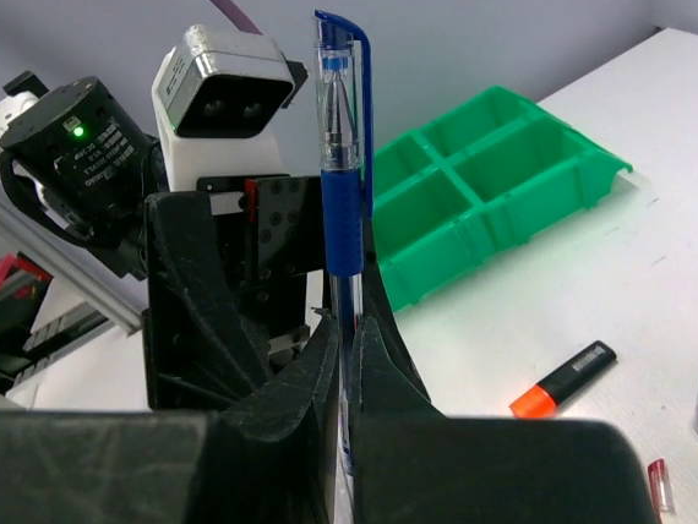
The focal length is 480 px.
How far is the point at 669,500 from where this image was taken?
0.334m

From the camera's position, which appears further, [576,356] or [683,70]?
[683,70]

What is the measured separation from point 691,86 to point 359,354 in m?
0.724

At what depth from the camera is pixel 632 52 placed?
728 millimetres

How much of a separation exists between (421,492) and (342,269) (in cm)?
10.3

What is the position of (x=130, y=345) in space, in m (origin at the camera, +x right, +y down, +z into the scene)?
(-0.364, 0.140, 0.810)

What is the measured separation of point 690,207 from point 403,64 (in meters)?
0.433

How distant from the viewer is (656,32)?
774 millimetres

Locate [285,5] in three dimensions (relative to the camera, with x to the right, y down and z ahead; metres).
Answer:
(-0.083, -0.341, 0.641)

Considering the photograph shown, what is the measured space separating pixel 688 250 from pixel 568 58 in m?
0.453

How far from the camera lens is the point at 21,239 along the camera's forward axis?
0.703 meters

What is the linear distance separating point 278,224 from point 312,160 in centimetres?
56.3

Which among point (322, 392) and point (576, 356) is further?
point (576, 356)

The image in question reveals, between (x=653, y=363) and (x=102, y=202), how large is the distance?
1.431 ft

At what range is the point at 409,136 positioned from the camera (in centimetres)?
69.5

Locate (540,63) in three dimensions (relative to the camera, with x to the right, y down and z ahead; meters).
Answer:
(0.312, -0.324, 0.768)

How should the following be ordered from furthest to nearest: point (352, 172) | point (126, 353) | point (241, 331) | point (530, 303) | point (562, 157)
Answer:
point (126, 353) > point (562, 157) > point (530, 303) > point (241, 331) > point (352, 172)

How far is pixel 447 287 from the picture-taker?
57.7cm

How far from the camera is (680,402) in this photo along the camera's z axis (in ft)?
1.223

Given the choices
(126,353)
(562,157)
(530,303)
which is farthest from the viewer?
(126,353)

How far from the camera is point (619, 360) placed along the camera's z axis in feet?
1.378

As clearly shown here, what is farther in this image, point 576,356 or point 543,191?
point 543,191

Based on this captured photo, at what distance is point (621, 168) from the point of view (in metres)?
0.534
